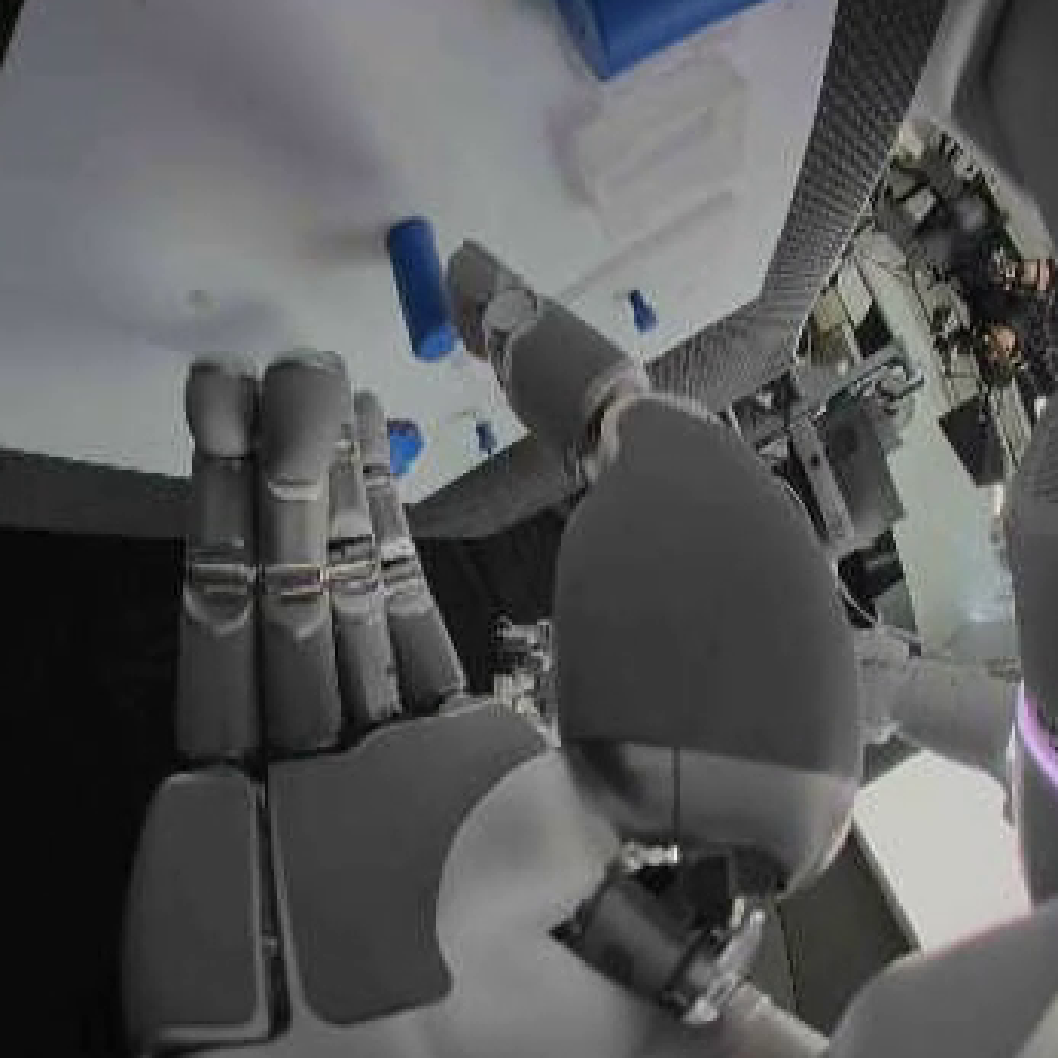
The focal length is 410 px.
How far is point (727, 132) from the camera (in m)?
0.139
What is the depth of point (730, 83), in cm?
11.7
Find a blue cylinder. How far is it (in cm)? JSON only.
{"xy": [413, 245], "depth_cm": 12.3}
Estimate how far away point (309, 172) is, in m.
0.107
